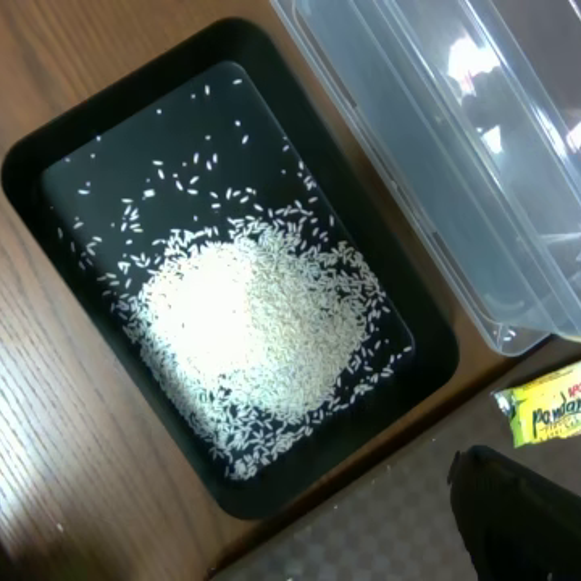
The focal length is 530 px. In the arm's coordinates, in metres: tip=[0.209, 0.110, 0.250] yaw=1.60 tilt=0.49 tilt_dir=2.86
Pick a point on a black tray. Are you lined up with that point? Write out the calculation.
Black tray: at (233, 42)
Where the gripper would land: (155, 346)
Gap right in the picture: about 0.047 m
Gap up in the picture: about 0.202 m
Picture right, in the arm's axes = (cos(yaw), sin(yaw)) = (cos(1.60), sin(1.60)) = (-0.029, 1.000)
Picture up, in the arm's axes = (-sin(yaw), cos(yaw)) = (-1.000, -0.029)
Move = gap right * picture right + gap up * picture up = 0.047 * (-0.029, 1.000) + 0.202 * (-1.000, -0.029) = (-0.203, 0.041) m
New position = tip + move = (0.209, 0.110) + (-0.203, 0.041) = (0.006, 0.151) m
Distance to move = sqrt((-0.203)^2 + 0.041^2) = 0.207 m
Lined up (within 0.02 m)? 0.207 >= 0.02, so no
